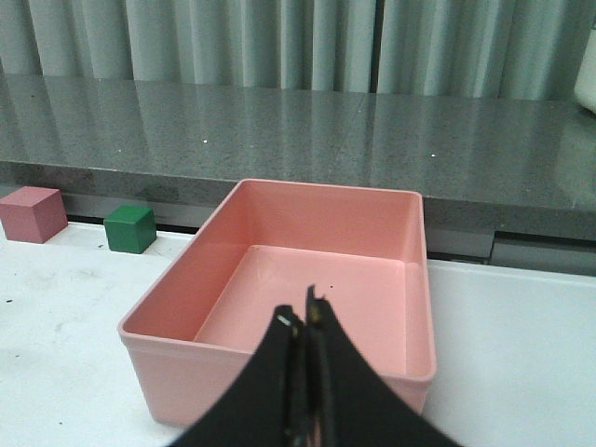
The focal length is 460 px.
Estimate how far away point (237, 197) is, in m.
0.585
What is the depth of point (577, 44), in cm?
105.2
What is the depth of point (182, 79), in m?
1.306
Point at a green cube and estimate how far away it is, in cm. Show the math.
Location: (131, 232)
Edge pixels: (129, 206), (129, 251)
Span in pixels = 251 − 206 = 45 px
Real span ≈ 6.5 cm
Depth = focal length × real span ÷ span in pixels = 460 × 6.5 ÷ 45 = 66.4 cm
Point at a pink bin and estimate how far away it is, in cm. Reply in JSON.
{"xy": [277, 237], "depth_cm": 63.8}
